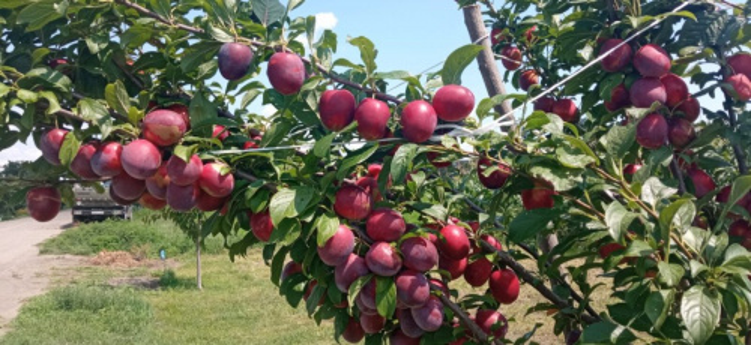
What's the distance to the green leaf @ (530, 224) from the camera position?
Answer:
Approx. 1057 mm
How far into the scene is the spot at pixel (551, 165), counting from the camera?
Answer:
Approx. 1012 mm
Of the two, the spot at pixel (606, 27) and the spot at pixel (688, 246), which is closest to the camera?
Answer:
The spot at pixel (688, 246)
What distance separates the spot at pixel (286, 218) from the camera?
Answer:
Approx. 1076 mm
I'm wondering how far the green leaf @ (530, 224) is from the spot at pixel (688, 246).
Answer:
Approx. 161 mm
dist the spot at pixel (606, 27) to the spot at pixel (286, 218)?
Answer:
Approx. 454 mm
